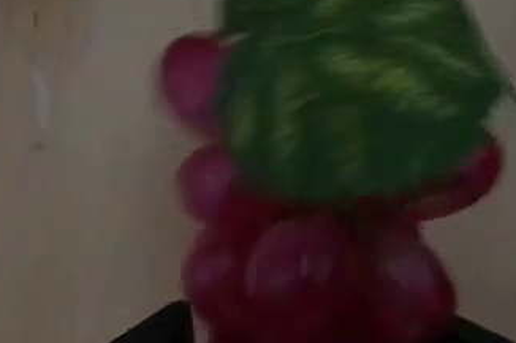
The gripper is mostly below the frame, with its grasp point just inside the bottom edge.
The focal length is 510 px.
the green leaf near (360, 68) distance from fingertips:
5.6 cm
